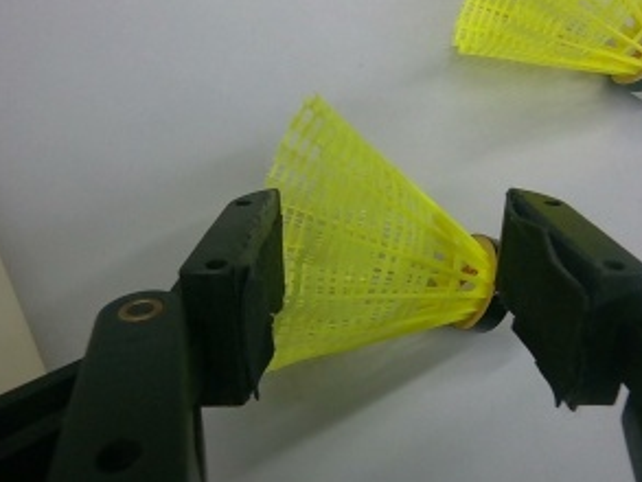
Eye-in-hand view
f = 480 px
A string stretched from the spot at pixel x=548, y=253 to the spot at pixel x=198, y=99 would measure 117 millimetres.
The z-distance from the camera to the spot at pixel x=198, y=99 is 155 millimetres.
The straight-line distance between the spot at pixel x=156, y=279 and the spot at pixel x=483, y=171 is 107 millimetres.
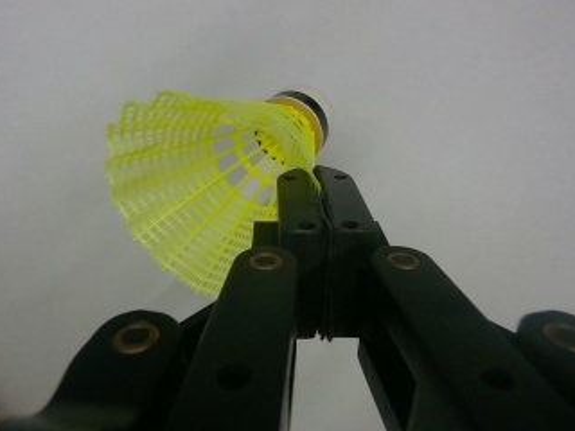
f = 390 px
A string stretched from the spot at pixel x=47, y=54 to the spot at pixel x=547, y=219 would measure 260 millimetres.
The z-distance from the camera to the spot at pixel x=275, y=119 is 136 millimetres.
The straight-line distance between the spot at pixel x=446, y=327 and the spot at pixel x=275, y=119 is 95 millimetres.
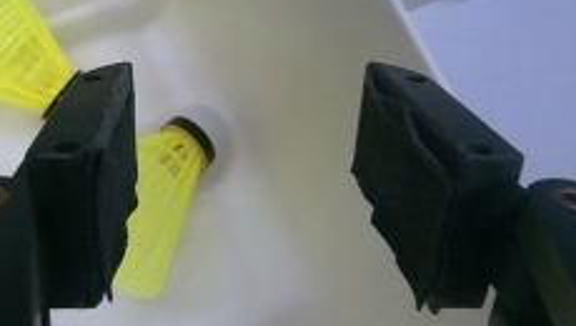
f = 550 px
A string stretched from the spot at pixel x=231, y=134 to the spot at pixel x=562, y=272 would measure 194 millimetres.
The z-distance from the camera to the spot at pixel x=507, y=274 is 84 millimetres.
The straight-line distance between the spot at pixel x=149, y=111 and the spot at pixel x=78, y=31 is 52 millimetres.
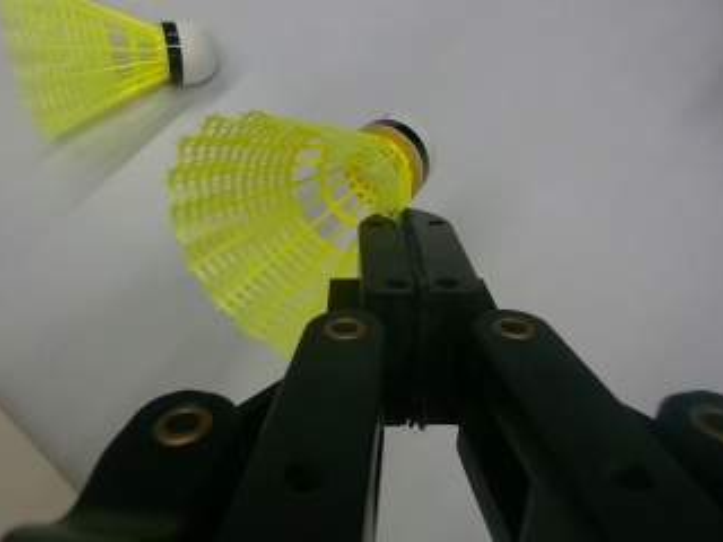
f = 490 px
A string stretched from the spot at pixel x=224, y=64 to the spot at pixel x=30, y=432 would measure 183 millimetres.
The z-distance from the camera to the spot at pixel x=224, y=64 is 239 millimetres.
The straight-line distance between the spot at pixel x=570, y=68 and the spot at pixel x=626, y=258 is 101 millimetres.
